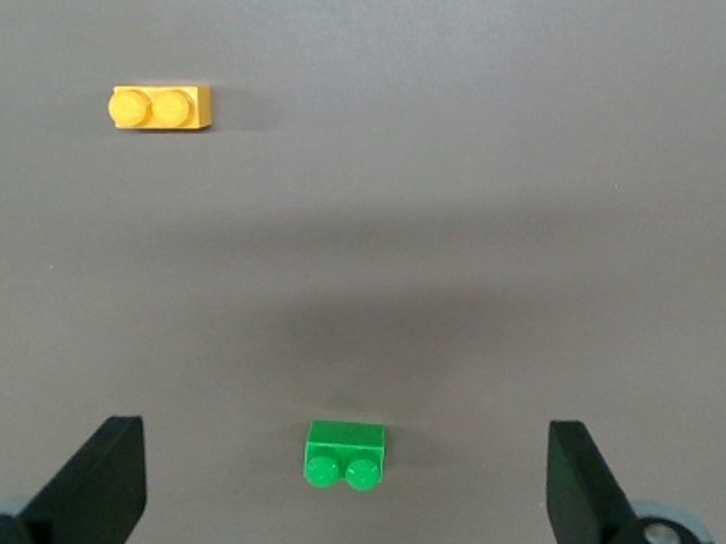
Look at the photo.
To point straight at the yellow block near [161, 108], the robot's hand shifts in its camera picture up.
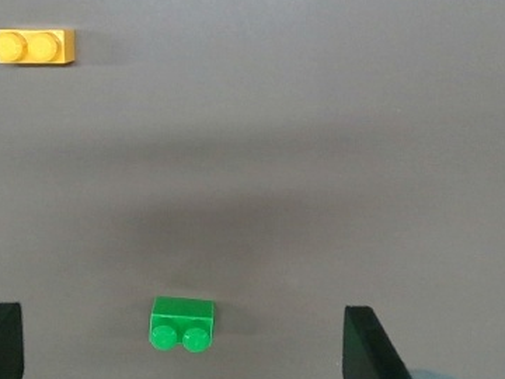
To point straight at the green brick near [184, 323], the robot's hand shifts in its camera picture down.
